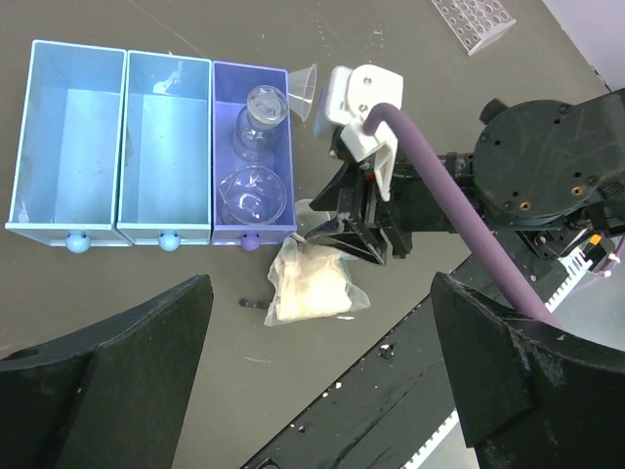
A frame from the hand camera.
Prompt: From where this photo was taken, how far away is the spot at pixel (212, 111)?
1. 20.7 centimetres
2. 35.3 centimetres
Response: 2

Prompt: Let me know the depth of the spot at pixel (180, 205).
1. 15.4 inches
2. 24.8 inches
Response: 1

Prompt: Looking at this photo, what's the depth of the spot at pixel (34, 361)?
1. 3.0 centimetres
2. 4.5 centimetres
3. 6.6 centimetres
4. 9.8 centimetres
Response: 3

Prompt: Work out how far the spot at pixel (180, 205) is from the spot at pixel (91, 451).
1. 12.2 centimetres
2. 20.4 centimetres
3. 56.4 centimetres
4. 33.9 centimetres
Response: 4

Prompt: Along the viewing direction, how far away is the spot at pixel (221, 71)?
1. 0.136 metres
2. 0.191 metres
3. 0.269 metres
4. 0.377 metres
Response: 4

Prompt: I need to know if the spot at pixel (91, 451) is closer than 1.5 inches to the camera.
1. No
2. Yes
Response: 1

